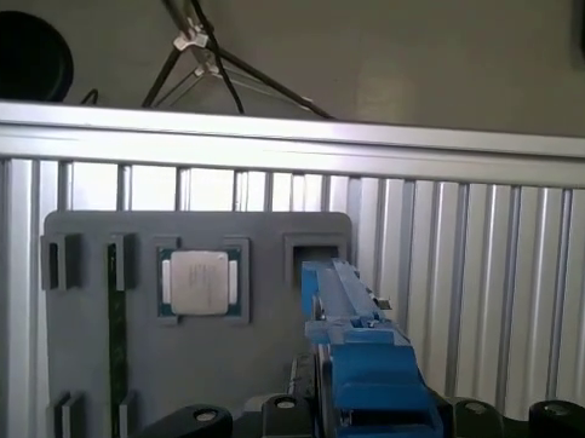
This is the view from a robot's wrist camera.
does the camera sit more than 0.17 meters from point (x=454, y=306)
True or false? -> True
Let me know the depth of point (x=119, y=38). In m, please. No need to be exact. Reply in plain English. -> Depth: 1.14 meters.
Along the viewing direction, how far away is point (x=423, y=280), in m? No need to be exact. Reply in plain English. -> It's roughly 0.34 meters from the lens.
What's the as-the-crow-flies distance from point (x=225, y=23) to point (x=119, y=38), in m? No need to be exact. Reply in plain English. -> Roughly 0.25 meters.
Could you estimate how far point (x=503, y=69) is from the camera, in m? No need to be exact. Reply in plain English. -> Maybe 1.17 meters.
Based on this photo, what's the distance between point (x=454, y=306) and point (x=423, y=280), in m? No need to be exact. Reply in plain English. -> approx 0.03 meters
Would point (x=225, y=23) be farther from the viewpoint than point (x=437, y=165)? True or false? -> True
